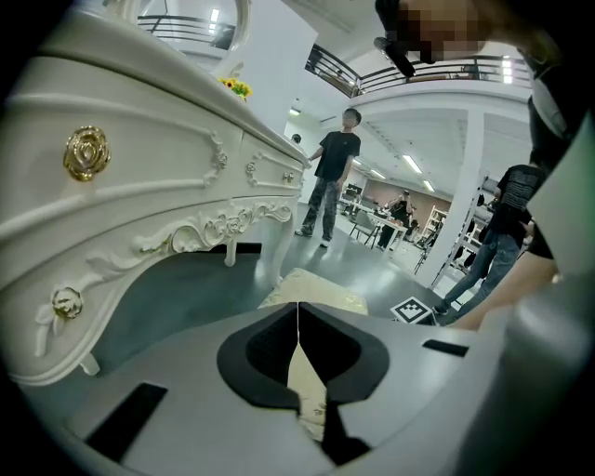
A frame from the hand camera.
Camera-to-hall @ 331,177 range?
A: 103.1 centimeters
B: 61.6 centimeters
C: 172.6 centimeters
D: 36.8 centimeters
Answer: C
From where this photo was taken, how far away is point 332,112?
A: 268.3 centimeters
B: 512.2 centimeters
Answer: A
How much distance separates the camera from point 405,215?
A: 70.0 centimeters
B: 175.2 centimeters
C: 277.1 centimeters
D: 110.7 centimeters
Answer: C
Figure out the depth difference between point 315,271 and the closer point 226,306
A: 57.2 centimeters
B: 33.1 centimeters
C: 99.0 centimeters
D: 19.1 centimeters
Answer: A
What depth does the camera see point 384,301 at?
A: 104.5 centimeters
B: 209.6 centimeters
Answer: A
I'd like to know which is nearer the camera: point 252,143 or point 210,216.
A: point 210,216
B: point 252,143
Answer: A
